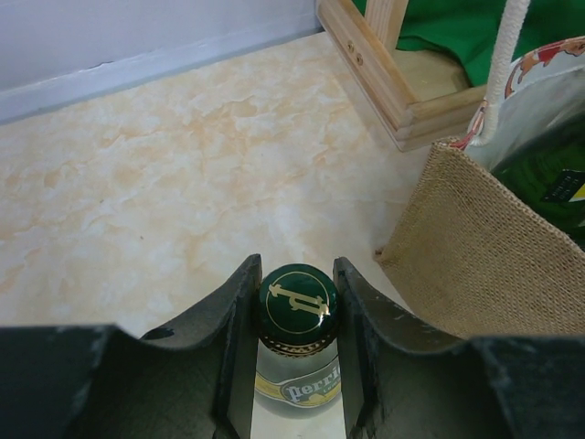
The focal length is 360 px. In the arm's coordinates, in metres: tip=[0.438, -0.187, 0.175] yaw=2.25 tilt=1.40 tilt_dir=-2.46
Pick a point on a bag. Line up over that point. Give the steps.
Bag: pixel (478, 265)
Spot straight below the gripper: (304, 341)
Offset right in the picture ≈ 0.099 m
Offset up in the picture ≈ 0.020 m
Picture right, in the arm's axes = (cos(yaw), sin(yaw)) = (cos(2.25), sin(2.25)) = (-0.628, 0.778)
Picture up, in the arm's axes = (-sin(yaw), cos(yaw)) = (-0.778, -0.628)
Move = offset right × picture right + offset up × picture up = 0.099 × (-0.628, 0.778) + 0.020 × (-0.778, -0.628) = (-0.078, 0.064) m
Goal = tip + move = (0.438, -0.187) + (-0.078, 0.064) = (0.360, -0.123) m
Length of the move = √((-0.078)² + 0.064²) = 0.101 m
Lined up already (within 0.02 m)? 0.101 ≥ 0.02, so no
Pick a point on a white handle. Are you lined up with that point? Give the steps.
White handle: pixel (498, 57)
Spot straight below the gripper: (304, 341)
Offset right in the picture ≈ 0.098 m
Offset up in the picture ≈ 0.099 m
Picture right, in the arm's axes = (cos(yaw), sin(yaw)) = (cos(2.25), sin(2.25)) = (-0.628, 0.778)
Picture up, in the arm's axes = (-sin(yaw), cos(yaw)) = (-0.778, -0.628)
Move = offset right × picture right + offset up × picture up = 0.098 × (-0.628, 0.778) + 0.099 × (-0.778, -0.628) = (-0.139, 0.014) m
Goal = tip + move = (0.438, -0.187) + (-0.139, 0.014) = (0.299, -0.173) m
Length of the move = √((-0.139)² + 0.014²) = 0.140 m
Lined up (within 0.02 m)? 0.140 ≥ 0.02, so no
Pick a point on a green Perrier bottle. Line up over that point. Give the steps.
Green Perrier bottle: pixel (543, 171)
Spot straight below the gripper: (304, 341)
Offset right in the picture ≈ 0.150 m
Offset up in the picture ≈ 0.081 m
Picture right, in the arm's axes = (cos(yaw), sin(yaw)) = (cos(2.25), sin(2.25)) = (-0.628, 0.778)
Picture up, in the arm's axes = (-sin(yaw), cos(yaw)) = (-0.778, -0.628)
Move = offset right × picture right + offset up × picture up = 0.150 × (-0.628, 0.778) + 0.081 × (-0.778, -0.628) = (-0.157, 0.066) m
Goal = tip + move = (0.438, -0.187) + (-0.157, 0.066) = (0.281, -0.121) m
Length of the move = √((-0.157)² + 0.066²) = 0.170 m
Lined up already (within 0.02 m)? 0.170 ≥ 0.02, so no
